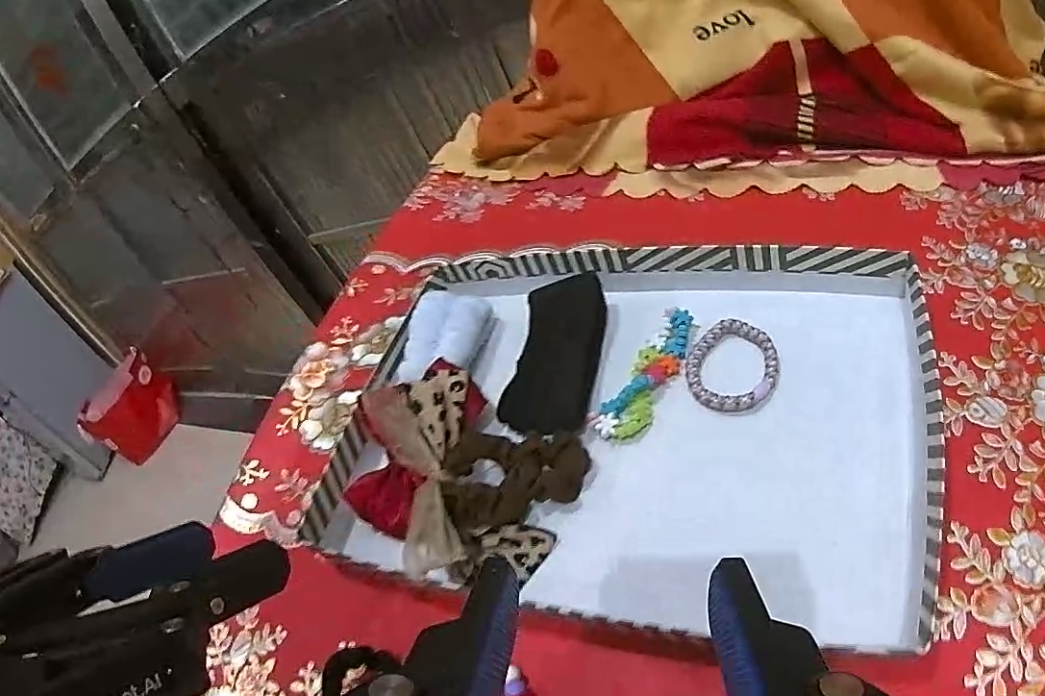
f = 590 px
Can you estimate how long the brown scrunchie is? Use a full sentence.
The span of the brown scrunchie along its longest direction is 7.7 cm.
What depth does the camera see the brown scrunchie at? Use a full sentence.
The scene depth at the brown scrunchie is 30.6 cm.
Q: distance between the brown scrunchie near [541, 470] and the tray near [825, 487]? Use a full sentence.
The brown scrunchie near [541, 470] and the tray near [825, 487] are 14.4 cm apart.
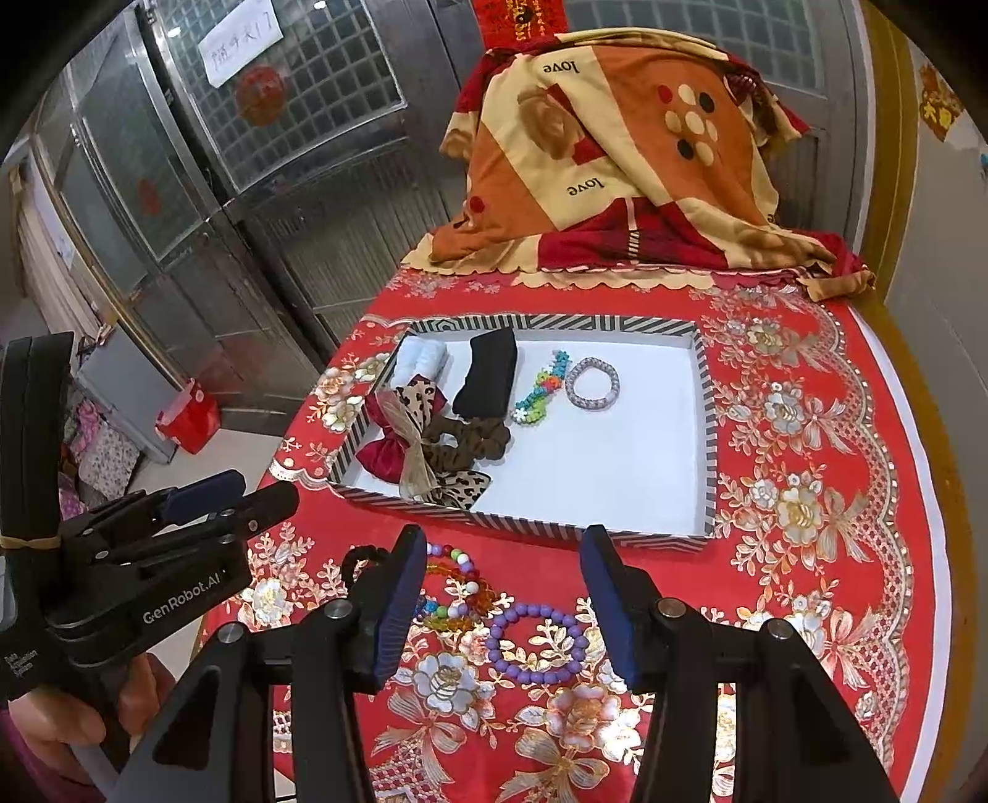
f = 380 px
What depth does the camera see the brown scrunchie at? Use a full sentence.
The scene depth at the brown scrunchie is 33.7 cm.
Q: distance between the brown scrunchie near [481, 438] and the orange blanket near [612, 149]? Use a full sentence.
The brown scrunchie near [481, 438] and the orange blanket near [612, 149] are 48.5 cm apart.
